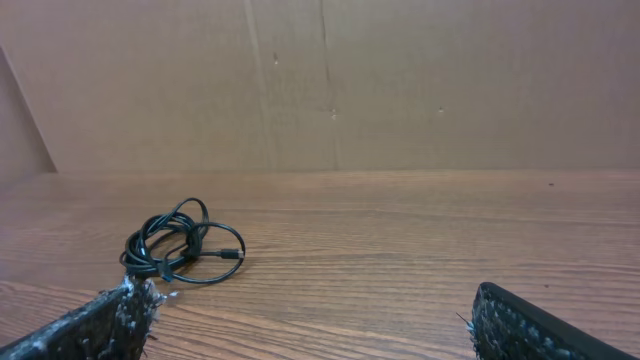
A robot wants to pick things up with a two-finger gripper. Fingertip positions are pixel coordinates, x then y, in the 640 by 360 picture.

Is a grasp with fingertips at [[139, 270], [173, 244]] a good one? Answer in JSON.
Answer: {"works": false, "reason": "too_narrow"}

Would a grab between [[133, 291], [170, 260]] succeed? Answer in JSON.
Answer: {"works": true}

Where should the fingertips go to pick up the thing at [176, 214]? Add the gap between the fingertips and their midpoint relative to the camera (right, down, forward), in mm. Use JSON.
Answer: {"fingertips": [[175, 251], [216, 250]], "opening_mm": 62, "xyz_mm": [-170, 102, 452]}

